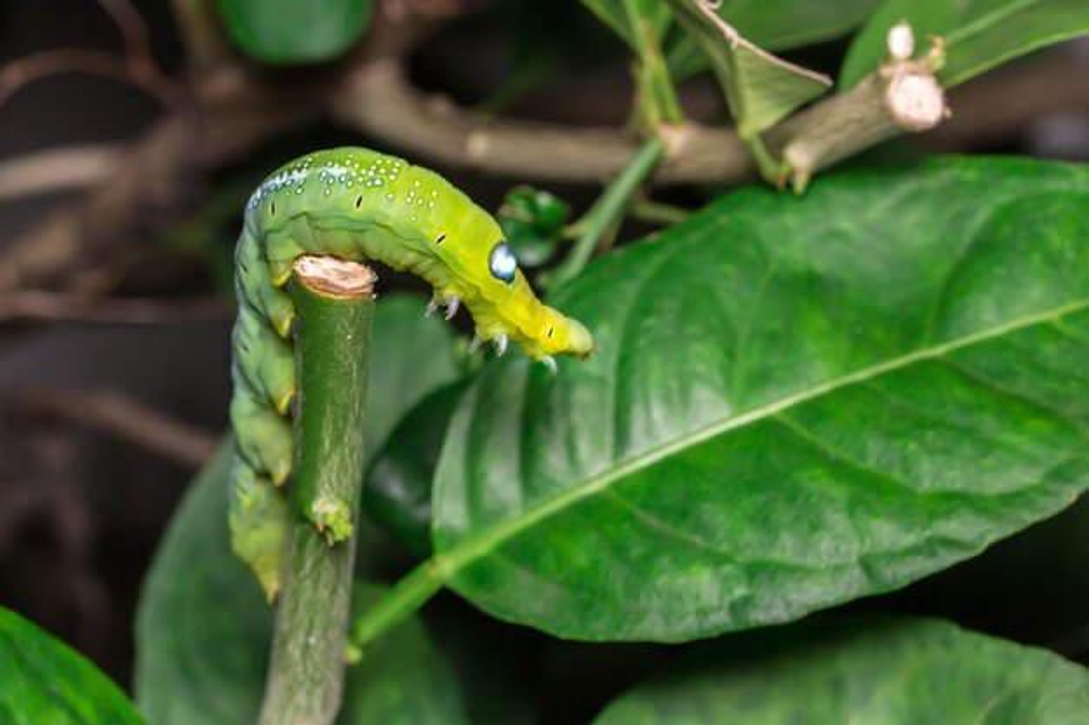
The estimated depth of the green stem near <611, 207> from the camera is 29 cm.
